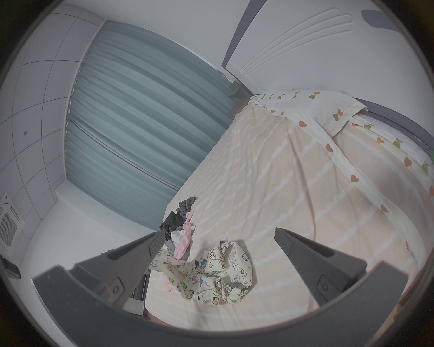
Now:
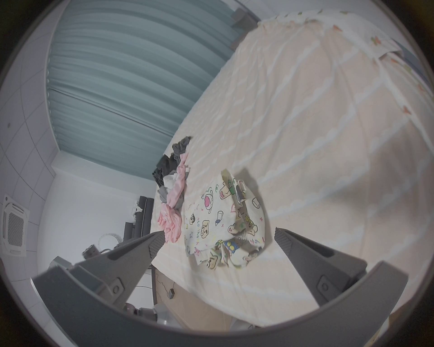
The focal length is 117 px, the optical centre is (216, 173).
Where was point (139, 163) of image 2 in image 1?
[142, 211]
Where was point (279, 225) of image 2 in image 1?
[261, 270]
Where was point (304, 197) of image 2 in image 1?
[274, 252]
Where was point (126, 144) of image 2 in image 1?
[132, 192]
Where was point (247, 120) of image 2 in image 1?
[240, 195]
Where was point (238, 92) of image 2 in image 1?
[234, 169]
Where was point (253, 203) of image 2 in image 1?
[243, 258]
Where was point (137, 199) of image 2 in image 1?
hidden
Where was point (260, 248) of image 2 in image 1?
[248, 286]
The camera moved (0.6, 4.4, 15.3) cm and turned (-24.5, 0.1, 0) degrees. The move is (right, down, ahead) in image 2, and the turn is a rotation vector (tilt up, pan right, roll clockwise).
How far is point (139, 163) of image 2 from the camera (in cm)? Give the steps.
In image 1: (142, 211)
Lens distortion: too large to triangulate
Depth ~ 211.3 cm
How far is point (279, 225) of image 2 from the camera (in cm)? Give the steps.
In image 1: (261, 270)
Lens distortion: too large to triangulate
Depth ~ 18.8 cm
